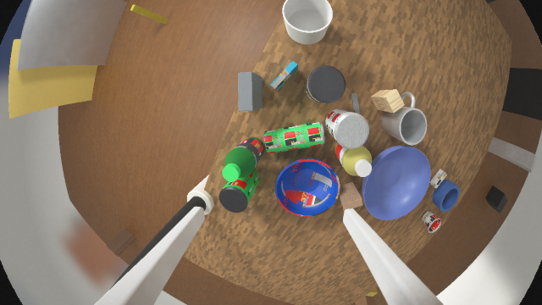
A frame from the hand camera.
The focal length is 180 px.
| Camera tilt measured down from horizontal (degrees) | 71 deg |
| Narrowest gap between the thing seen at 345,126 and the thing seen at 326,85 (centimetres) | 2.7 centimeters |
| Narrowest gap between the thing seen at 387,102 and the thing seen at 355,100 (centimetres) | 3.6 centimeters |
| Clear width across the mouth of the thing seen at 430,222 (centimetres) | 5.3 centimeters |
